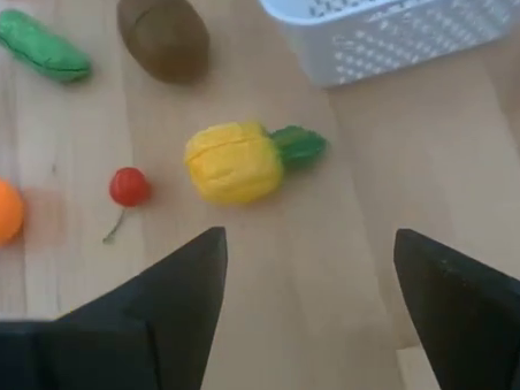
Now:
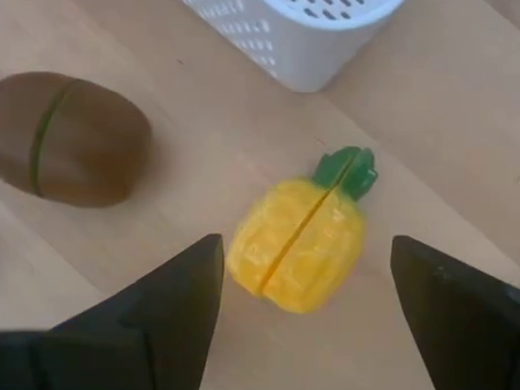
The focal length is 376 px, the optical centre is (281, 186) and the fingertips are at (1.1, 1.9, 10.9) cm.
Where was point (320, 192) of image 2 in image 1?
[261, 136]
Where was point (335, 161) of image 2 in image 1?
[293, 131]
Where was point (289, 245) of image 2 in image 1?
[216, 147]
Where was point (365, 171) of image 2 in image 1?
[307, 146]
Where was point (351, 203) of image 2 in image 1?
[276, 153]
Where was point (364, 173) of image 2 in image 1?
[305, 146]
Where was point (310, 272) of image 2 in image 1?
[216, 169]
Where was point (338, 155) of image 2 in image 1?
[299, 130]
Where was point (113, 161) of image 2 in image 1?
[174, 52]
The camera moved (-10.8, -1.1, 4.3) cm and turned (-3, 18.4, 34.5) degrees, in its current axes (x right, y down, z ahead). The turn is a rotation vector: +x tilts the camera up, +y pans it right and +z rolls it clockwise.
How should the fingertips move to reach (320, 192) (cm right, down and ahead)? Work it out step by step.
Same point in image 1: (261, 136)
Lens distortion: small
Corrected for the turn = (261, 136) rotated by (3, -18.4, -34.5) degrees = (106, 172)
Parallax in x = 106 − 320 = -214 px
Pixels from centre = 106 − 281 = -175 px
Depth = (focal length × move right − pixels from centre × move ahead) ÷ parallax = (376 × (-10.8) − (-175) × 4.3) ÷ (-214) = (-4060.8 − (-752.5)) ÷ (-214) = -3308.3 ÷ (-214) = 15.5 cm
Right of the camera = (x − centre x) × depth ÷ focal length = (320 − 281) × 15.5 ÷ 376 = 1.6 cm
Down from the camera = (y − centre y) × depth ÷ focal length = (192 − 186) × 15.5 ÷ 376 = 0.2 cm
From the fingertips = (right, down, depth) − fingertips = (1.6, 0.2, 15.5) − (1.1, 1.9, 10.9) = (0.5, -1.7, 4.6) cm
Between the fingers? no
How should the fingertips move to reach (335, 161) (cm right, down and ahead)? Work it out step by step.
Same point in image 1: (293, 131)
Lens distortion: small
Corrected for the turn = (293, 131) rotated by (3, -18.4, -34.5) degrees = (134, 148)
Parallax in x = 134 − 335 = -201 px
Pixels from centre = 134 − 281 = -147 px
Depth = (focal length × move right − pixels from centre × move ahead) ÷ parallax = (376 × (-10.8) − (-147) × 4.3) ÷ (-201) = (-4060.8 − (-632.1)) ÷ (-201) = -3428.7 ÷ (-201) = 17.1 cm
Right of the camera = (x − centre x) × depth ÷ focal length = (335 − 281) × 17.1 ÷ 376 = 2.5 cm
Down from the camera = (y − centre y) × depth ÷ focal length = (161 − 186) × 17.1 ÷ 376 = -1.1 cm
From the fingertips = (right, down, depth) − fingertips = (2.5, -1.1, 17.1) − (1.1, 1.9, 10.9) = (1.4, -3.0, 6.2) cm
Between the fingers? no
